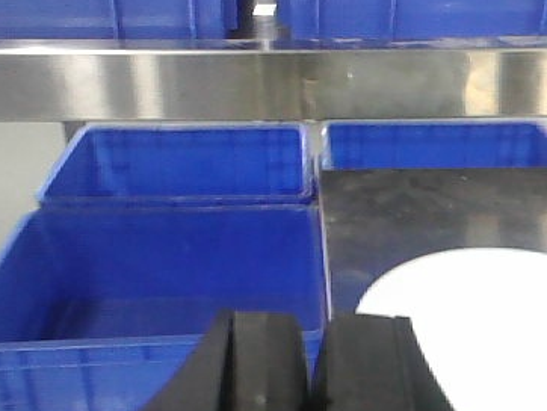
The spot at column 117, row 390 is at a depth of 86.4 cm.
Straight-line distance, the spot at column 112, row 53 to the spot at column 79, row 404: 47.0 cm.
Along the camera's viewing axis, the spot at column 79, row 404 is 87.3 cm out.
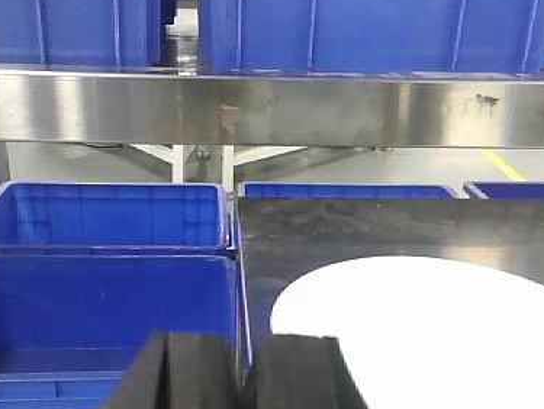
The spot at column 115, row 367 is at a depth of 108.6 cm.
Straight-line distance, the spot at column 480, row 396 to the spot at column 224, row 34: 37.9 cm.
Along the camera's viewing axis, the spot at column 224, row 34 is 60.4 cm out.
